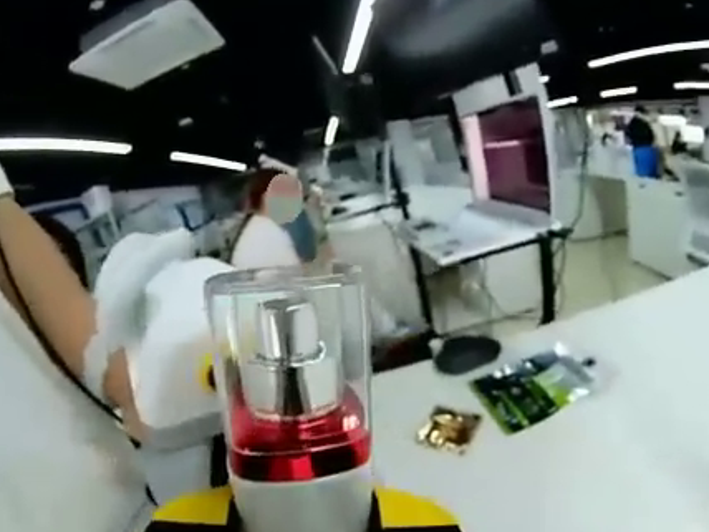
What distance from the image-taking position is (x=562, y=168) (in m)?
3.134

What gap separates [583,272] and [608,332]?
2401mm

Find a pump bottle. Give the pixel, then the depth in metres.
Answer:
[294, 463], 0.066 metres

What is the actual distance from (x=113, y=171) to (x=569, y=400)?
14.940 feet

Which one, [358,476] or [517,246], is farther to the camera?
[517,246]

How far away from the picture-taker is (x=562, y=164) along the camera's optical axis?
10.348 ft

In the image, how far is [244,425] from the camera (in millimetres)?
67

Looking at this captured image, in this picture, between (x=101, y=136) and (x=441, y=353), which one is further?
(x=101, y=136)

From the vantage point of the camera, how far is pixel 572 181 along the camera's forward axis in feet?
9.375

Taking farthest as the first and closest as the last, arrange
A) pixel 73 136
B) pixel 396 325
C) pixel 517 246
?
pixel 73 136 → pixel 396 325 → pixel 517 246

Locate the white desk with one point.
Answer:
(650, 446)

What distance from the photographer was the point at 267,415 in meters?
0.066

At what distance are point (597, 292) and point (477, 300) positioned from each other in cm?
96.2

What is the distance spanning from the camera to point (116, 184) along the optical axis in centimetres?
351.4

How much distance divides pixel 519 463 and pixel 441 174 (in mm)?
3999

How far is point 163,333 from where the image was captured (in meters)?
0.102

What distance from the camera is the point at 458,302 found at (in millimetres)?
2109

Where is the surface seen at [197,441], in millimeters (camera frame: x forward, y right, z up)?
(116, -62, -69)

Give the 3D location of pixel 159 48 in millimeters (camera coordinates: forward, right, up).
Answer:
(1935, -1308, 1690)
